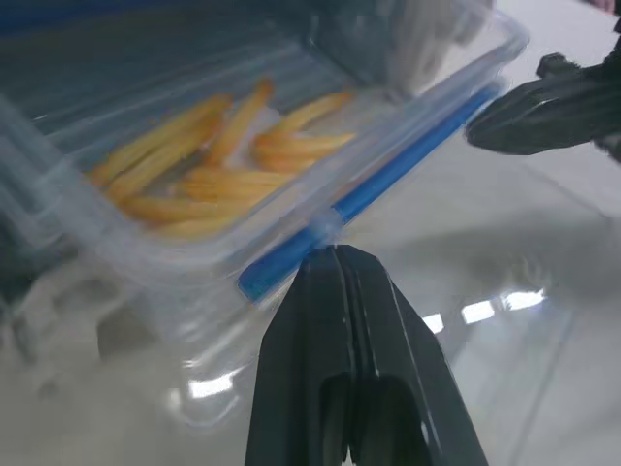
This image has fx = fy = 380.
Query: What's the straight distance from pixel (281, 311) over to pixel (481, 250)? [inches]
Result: A string stretched from pixel (281, 311) to pixel (481, 250) would measure 6.8in.
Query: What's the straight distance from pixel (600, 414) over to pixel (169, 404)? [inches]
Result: A string stretched from pixel (600, 414) to pixel (169, 404) would measure 7.0in.
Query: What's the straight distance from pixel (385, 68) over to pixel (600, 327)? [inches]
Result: A string stretched from pixel (385, 68) to pixel (600, 327) would measure 7.6in.
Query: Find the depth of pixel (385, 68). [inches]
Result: The distance from the camera to pixel (385, 68) is 9.8in.
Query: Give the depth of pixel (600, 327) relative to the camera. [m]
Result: From the lens, pixel (600, 327) is about 0.189m away.
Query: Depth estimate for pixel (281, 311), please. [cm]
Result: Along the camera's viewing axis, pixel (281, 311) is 7.2cm out.
